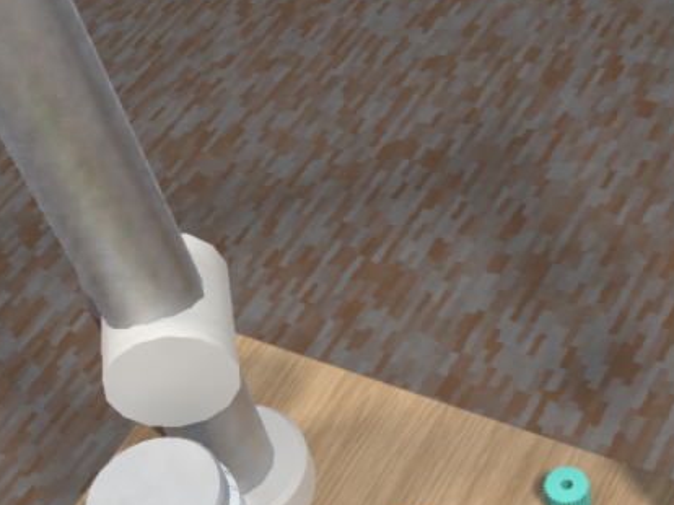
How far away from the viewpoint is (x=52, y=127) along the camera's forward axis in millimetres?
567

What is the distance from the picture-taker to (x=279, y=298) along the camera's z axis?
219.8 cm

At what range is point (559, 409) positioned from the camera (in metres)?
1.91

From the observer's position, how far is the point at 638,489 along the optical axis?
76.4cm

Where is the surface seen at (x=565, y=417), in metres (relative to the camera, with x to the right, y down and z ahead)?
(0.349, 0.252, 1.893)

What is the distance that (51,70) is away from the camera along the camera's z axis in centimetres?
55.0

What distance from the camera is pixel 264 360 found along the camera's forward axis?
903 millimetres

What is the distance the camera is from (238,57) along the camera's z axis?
2738mm

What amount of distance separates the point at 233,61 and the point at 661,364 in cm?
123.6

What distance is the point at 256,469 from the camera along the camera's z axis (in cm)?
77.3

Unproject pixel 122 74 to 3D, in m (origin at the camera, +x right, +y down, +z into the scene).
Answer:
(-0.478, -0.397, 2.790)

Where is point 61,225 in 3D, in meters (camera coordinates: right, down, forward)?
(-0.137, -0.013, 0.616)

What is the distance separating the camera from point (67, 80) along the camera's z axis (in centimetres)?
55.9
